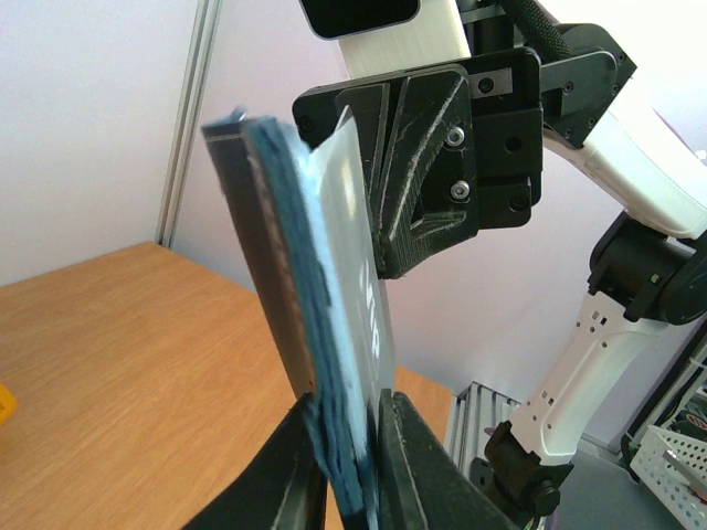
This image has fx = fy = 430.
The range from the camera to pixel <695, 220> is 34.9 centimetres.
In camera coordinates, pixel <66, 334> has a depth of 60.8 centimetres.
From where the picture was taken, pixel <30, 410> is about 48.6 centimetres away.
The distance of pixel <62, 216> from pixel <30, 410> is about 34.4 centimetres.
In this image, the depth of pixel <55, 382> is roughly 53.0 centimetres.
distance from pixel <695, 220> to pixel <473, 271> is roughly 43.7 centimetres
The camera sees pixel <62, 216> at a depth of 70.4 centimetres.
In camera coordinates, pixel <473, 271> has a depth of 77.9 centimetres.
